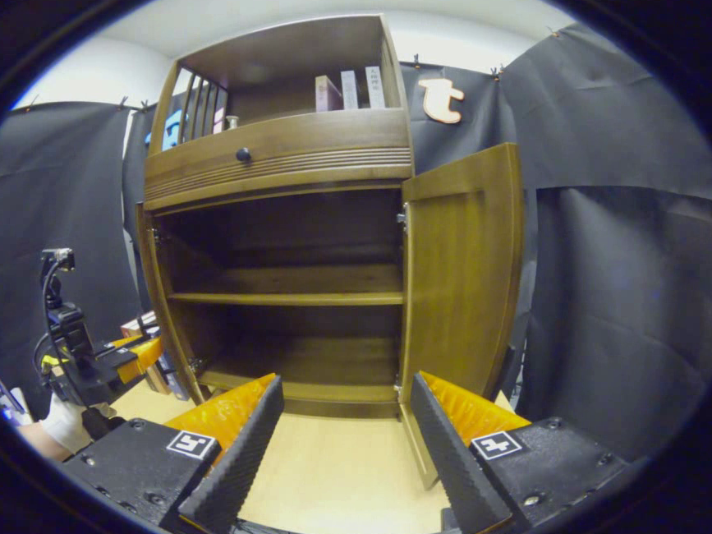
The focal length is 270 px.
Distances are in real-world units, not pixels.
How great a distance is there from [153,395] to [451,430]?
0.954 m

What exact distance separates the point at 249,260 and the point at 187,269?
0.249 m

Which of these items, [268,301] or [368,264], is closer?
[268,301]

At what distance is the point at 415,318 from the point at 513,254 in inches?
11.60

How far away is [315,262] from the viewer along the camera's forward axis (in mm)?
801

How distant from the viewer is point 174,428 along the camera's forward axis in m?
0.068

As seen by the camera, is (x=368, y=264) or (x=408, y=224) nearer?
(x=408, y=224)

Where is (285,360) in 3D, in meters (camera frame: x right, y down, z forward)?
(-0.212, 0.319, 0.723)

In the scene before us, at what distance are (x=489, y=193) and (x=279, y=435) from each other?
679 millimetres

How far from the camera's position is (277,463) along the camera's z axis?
394 millimetres

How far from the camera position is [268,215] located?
79.8 centimetres

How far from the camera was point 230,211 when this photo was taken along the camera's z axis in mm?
787

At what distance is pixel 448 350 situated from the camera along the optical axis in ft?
0.833

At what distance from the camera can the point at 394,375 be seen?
634mm

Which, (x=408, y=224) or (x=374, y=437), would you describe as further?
(x=374, y=437)

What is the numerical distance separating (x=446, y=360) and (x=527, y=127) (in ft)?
3.606

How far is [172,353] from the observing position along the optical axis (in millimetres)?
513

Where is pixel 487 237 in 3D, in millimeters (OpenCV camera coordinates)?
(94, -24, 169)

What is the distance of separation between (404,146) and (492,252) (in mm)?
320

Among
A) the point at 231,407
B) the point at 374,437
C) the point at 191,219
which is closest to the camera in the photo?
the point at 231,407

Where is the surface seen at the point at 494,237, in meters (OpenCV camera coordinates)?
(0.094, -0.024, 0.158)

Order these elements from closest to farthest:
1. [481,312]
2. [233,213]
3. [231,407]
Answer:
[231,407] < [481,312] < [233,213]

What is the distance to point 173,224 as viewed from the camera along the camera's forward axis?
0.535m
